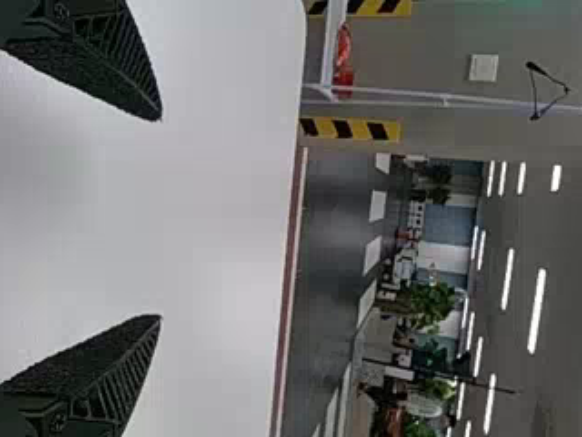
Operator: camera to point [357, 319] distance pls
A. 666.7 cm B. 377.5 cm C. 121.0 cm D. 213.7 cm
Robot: A.
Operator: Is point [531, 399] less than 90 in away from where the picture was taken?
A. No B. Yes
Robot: A.
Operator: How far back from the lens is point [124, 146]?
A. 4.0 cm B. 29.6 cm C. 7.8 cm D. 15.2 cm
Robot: B.
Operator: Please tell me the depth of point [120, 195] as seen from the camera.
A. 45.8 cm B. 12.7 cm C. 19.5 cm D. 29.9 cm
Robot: D.
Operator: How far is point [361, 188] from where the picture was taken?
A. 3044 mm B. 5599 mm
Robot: B.
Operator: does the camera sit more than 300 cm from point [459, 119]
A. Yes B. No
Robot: B.
